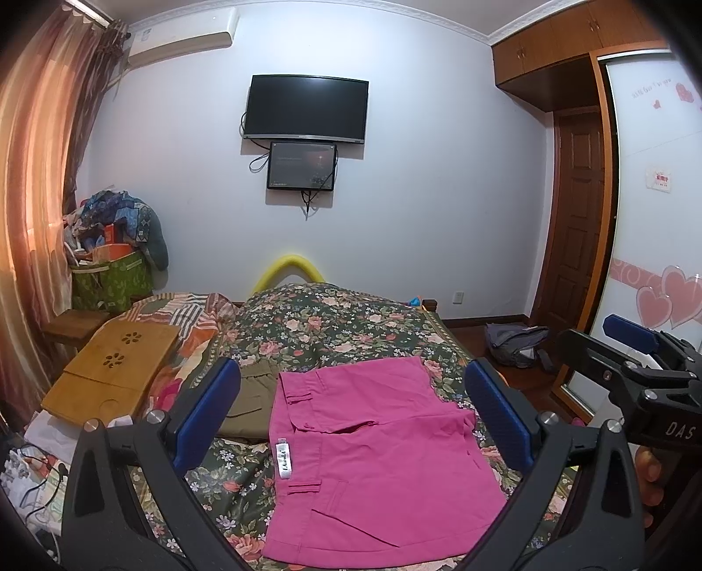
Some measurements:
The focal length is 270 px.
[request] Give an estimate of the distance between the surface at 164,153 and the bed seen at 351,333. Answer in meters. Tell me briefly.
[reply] Just about 1.6 meters.
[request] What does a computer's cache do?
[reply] It keeps frequently used data close at hand so it can be accessed faster.
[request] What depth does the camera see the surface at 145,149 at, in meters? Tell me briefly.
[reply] It's roughly 1.2 meters from the lens.
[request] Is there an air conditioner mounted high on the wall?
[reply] Yes, near the curtains.
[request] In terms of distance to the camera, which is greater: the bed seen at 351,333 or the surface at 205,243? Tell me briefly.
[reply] The surface at 205,243, by depth.
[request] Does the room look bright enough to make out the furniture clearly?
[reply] Yes, it's well lit.
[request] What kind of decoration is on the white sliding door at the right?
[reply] It is decorated with pink hearts.
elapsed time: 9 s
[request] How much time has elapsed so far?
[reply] 9 seconds have elapsed.
